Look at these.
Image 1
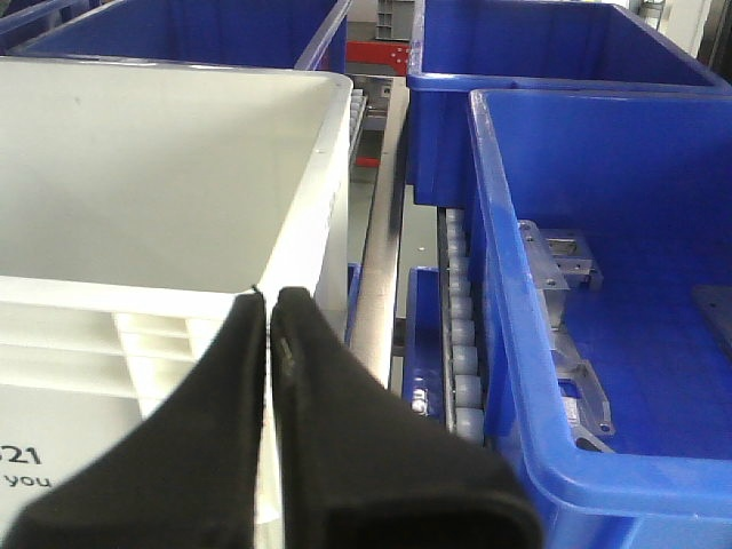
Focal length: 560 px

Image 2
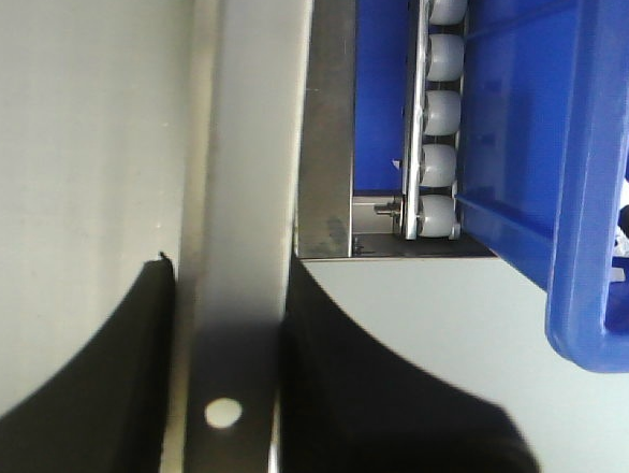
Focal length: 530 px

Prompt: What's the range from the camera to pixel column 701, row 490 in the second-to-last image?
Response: ~219 millimeters

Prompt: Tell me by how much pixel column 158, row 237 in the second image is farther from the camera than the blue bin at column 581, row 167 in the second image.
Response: ~116 millimeters

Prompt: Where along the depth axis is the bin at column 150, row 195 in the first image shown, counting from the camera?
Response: ~511 millimeters

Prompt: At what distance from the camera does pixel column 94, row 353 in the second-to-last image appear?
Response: ~239 millimeters

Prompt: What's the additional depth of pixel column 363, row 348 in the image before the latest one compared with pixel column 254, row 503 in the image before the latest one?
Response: ~412 millimeters

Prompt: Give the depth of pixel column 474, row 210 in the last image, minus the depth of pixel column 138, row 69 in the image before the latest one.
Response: -125 millimeters

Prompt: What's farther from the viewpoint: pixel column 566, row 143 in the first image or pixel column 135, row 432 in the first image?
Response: pixel column 566, row 143 in the first image

